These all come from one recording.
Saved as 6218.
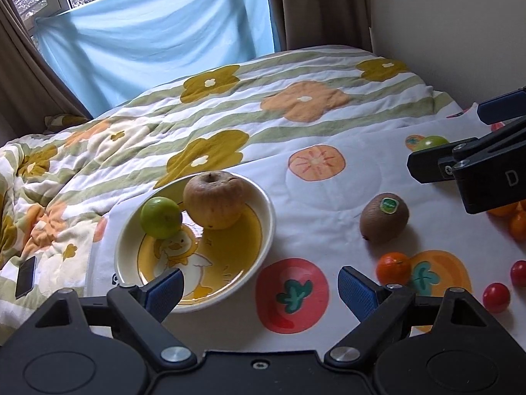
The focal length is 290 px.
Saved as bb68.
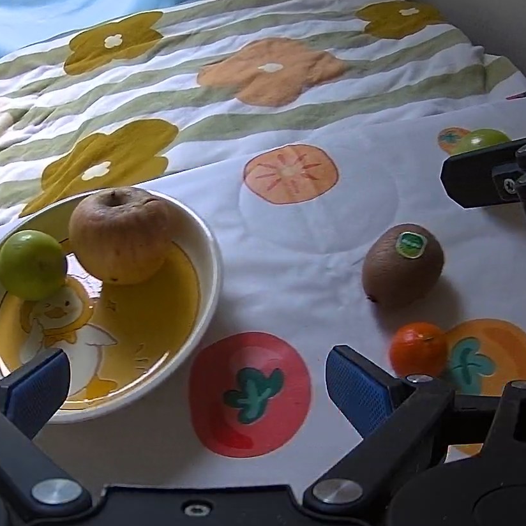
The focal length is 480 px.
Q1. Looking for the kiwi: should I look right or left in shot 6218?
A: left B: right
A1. B

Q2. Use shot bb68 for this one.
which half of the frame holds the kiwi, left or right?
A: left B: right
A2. B

